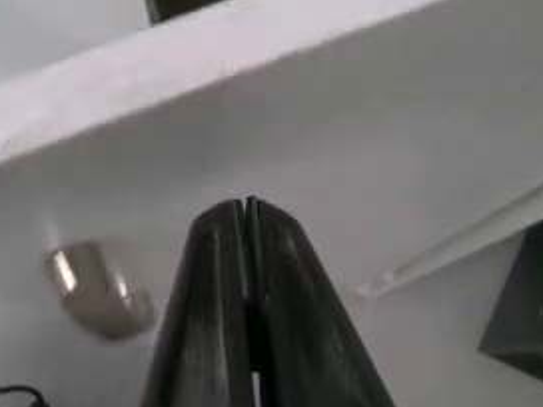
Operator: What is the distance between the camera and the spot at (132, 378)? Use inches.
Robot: 35.2 inches.
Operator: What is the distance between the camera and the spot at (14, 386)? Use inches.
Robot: 34.8 inches.
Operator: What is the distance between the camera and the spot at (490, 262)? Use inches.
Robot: 38.9 inches.
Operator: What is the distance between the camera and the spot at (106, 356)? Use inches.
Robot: 35.4 inches.
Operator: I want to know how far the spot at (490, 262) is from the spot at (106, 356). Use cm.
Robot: 57.2 centimeters.
